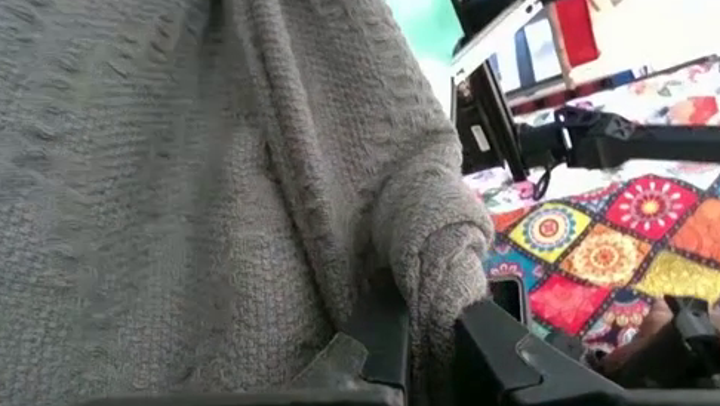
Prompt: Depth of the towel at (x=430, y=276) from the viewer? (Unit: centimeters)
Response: 8.7 cm.

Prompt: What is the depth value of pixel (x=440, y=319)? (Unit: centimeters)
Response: Estimated at 8.2 cm.

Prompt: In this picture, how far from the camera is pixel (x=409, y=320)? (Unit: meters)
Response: The camera is 0.080 m from pixel (x=409, y=320).

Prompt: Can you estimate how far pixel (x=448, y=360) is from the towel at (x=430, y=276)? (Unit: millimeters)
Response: 15 mm or so.

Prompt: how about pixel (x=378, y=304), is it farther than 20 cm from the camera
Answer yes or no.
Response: no

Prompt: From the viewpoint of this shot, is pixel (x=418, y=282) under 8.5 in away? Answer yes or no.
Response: yes

